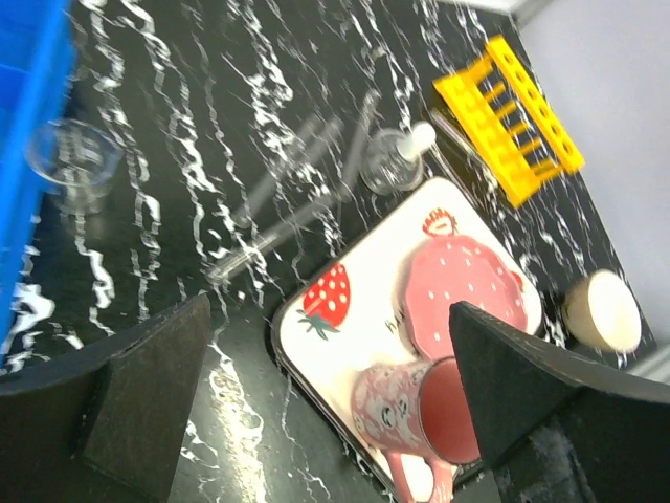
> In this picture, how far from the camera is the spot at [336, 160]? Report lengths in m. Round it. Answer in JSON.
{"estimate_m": 0.52}
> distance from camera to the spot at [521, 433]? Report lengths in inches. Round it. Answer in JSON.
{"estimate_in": 4}
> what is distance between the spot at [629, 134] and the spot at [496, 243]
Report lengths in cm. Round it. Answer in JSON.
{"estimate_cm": 42}
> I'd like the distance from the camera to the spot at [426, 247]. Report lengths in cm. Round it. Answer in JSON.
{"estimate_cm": 50}
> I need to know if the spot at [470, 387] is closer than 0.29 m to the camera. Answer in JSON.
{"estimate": true}
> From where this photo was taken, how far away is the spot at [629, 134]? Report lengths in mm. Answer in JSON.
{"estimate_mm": 758}
